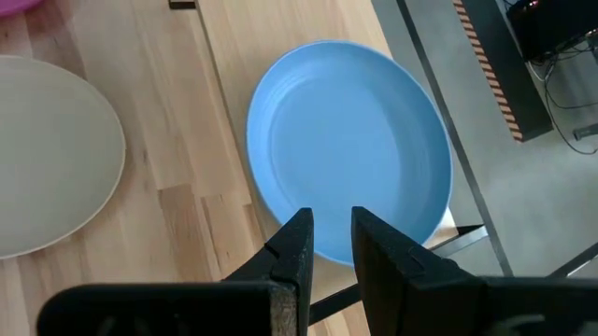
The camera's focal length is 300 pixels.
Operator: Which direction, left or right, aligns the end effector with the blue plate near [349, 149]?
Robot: To line up with the blue plate near [349, 149], the gripper must shift right.
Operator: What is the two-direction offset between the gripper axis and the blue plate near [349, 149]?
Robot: The alignment correction needed for the blue plate near [349, 149] in the gripper's own frame is 2.9 cm to the right and 2.3 cm down.
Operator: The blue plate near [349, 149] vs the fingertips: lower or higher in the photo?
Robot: The blue plate near [349, 149] is higher in the photo.
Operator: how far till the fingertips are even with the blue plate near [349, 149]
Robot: The remaining forward travel before the fingers are even with the blue plate near [349, 149] is 15.9 cm.
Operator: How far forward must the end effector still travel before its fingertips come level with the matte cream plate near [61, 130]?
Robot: Moving straight along its axis, the tool tip reaches the level of the matte cream plate near [61, 130] after 22.7 cm.
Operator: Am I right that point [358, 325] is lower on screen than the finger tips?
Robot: Yes.
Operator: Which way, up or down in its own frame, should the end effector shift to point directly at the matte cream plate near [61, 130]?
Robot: In the end effector's frame, pointing straight at the matte cream plate near [61, 130] requires the gripper to move down.
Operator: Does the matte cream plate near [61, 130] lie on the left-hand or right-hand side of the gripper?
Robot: Measured against the claw, the matte cream plate near [61, 130] lies left.
